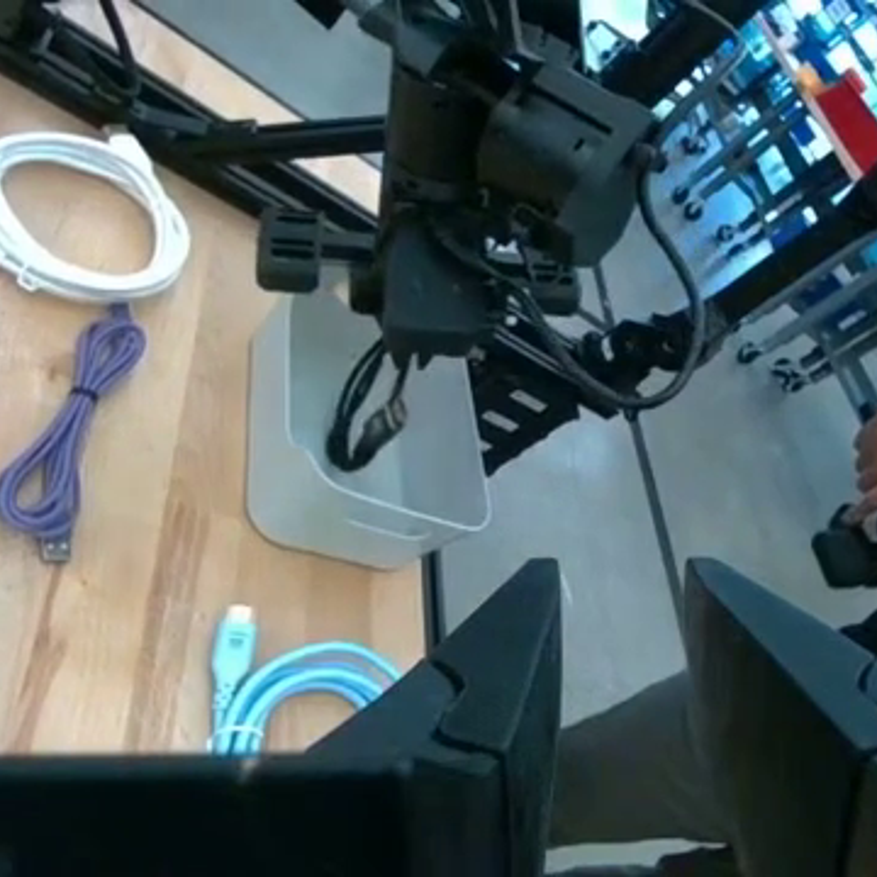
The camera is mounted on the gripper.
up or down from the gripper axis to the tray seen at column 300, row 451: down
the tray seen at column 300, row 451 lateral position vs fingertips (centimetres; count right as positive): -15
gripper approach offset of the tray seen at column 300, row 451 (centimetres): 32
